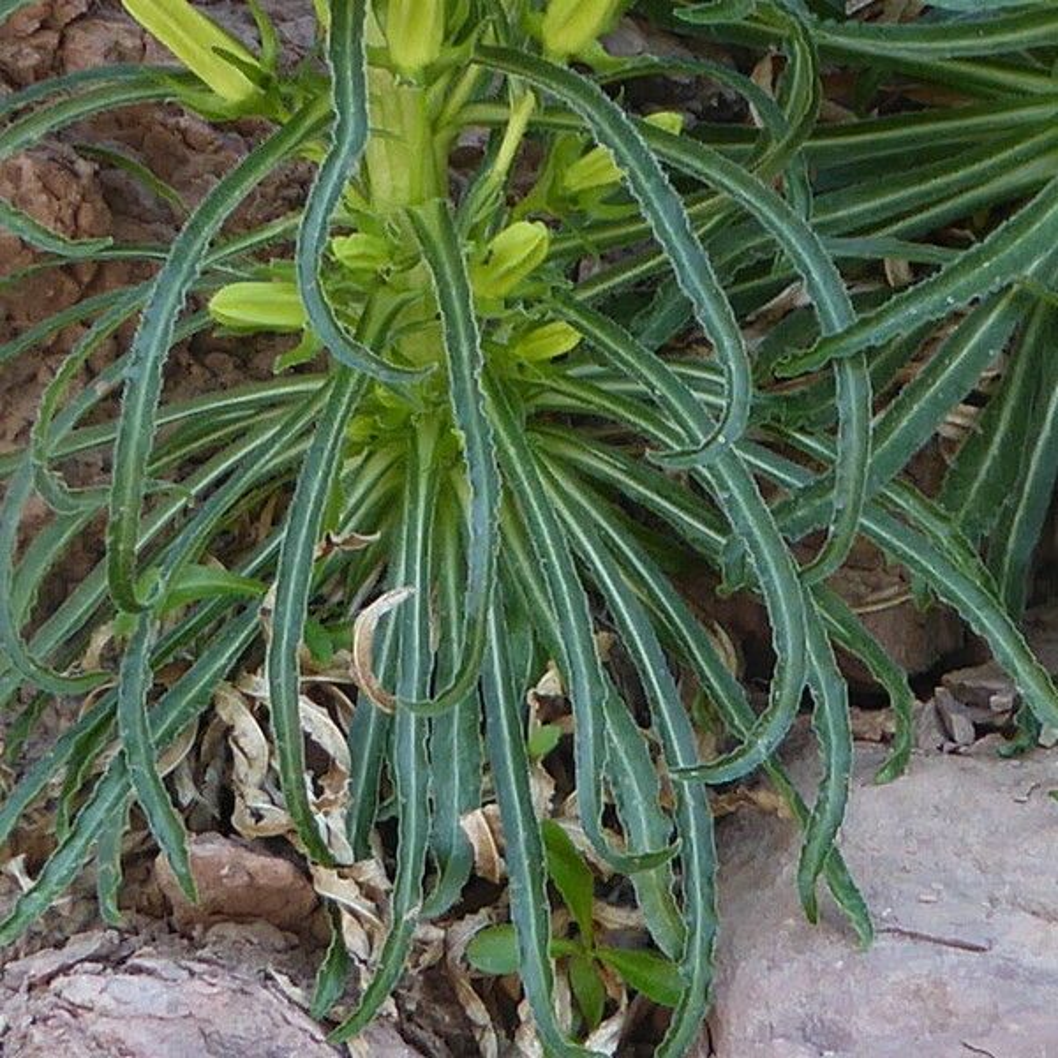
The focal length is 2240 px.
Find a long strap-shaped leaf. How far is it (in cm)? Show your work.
Pixel: (406, 732)
Opposite edges: (353, 1034), (427, 431)
Size in the image = √((427 − 353)² + (1034 − 431)²) = 608 px
True size ≈ 15.6 cm
Distance from the camera = focal length × true size ÷ size in the image = 2240 × 15.6 ÷ 608 = 57.5 cm
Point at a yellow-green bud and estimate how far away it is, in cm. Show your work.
Pixel: (603, 161)
Opposite edges: (563, 189), (681, 115)
Size in the image = √((681 − 563)² + (189 − 115)²) = 139 px
True size ≈ 3.7 cm
Distance from the camera = focal length × true size ÷ size in the image = 2240 × 3.7 ÷ 139 = 59.6 cm
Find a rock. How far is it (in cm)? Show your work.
Pixel: (238, 887)
Opposite edges: (156, 873), (316, 898)
Size in the image = √((316 − 156)² + (898 − 873)²) = 162 px
True size ≈ 4.5 cm
Distance from the camera = focal length × true size ÷ size in the image = 2240 × 4.5 ÷ 162 = 62.2 cm
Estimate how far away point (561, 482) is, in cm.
62.3
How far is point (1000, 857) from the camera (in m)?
0.593
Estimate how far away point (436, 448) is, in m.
0.614
